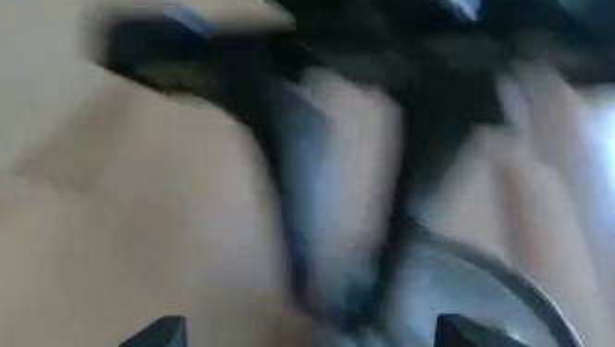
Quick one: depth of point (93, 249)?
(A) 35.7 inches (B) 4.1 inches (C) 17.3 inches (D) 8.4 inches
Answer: D
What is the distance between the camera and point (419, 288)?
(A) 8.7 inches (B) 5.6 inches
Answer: A
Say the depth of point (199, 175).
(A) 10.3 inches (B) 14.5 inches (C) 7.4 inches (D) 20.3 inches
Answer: A
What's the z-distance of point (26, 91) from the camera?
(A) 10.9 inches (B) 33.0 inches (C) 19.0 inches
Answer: A
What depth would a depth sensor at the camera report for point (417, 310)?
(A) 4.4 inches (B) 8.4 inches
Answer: B
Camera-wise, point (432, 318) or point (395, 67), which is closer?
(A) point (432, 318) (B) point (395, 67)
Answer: B
